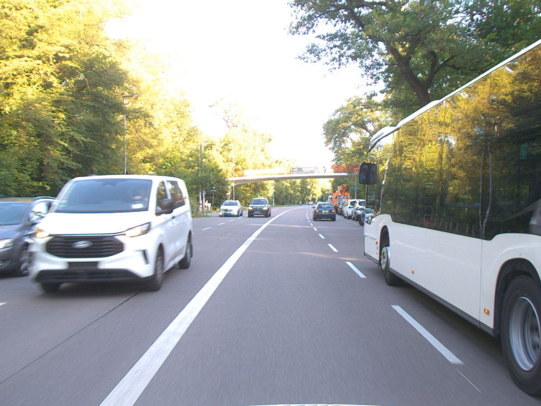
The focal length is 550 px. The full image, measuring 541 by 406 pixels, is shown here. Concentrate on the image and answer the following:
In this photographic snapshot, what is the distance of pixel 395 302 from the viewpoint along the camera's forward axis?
863 centimetres

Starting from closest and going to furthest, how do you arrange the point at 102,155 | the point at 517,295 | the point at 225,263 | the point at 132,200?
the point at 517,295 < the point at 132,200 < the point at 225,263 < the point at 102,155

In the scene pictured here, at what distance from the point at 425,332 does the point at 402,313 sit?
1.11m

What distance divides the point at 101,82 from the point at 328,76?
1318 cm

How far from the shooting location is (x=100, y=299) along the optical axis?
28.7 feet

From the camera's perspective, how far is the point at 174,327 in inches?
267

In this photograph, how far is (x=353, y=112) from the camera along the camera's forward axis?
7017 cm

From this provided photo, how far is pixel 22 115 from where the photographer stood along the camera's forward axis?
25475 mm

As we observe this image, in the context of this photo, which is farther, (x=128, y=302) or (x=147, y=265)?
(x=147, y=265)

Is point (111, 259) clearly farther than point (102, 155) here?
No

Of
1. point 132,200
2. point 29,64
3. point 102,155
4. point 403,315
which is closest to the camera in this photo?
point 403,315

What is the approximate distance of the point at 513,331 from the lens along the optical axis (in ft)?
15.7

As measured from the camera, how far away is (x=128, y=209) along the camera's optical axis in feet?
33.6

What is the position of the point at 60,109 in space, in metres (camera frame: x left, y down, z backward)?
(10.86, -4.63, -29.03)

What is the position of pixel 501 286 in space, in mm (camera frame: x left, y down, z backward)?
(-2162, 750, -5118)

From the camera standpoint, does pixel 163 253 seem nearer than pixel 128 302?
No

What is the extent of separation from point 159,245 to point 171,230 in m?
0.71

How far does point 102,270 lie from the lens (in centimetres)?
950

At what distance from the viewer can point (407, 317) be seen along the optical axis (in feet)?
24.4

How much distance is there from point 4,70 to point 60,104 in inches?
160

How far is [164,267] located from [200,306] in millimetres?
1947

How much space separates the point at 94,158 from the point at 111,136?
1812mm

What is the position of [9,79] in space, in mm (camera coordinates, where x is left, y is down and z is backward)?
(12484, -5628, -26920)
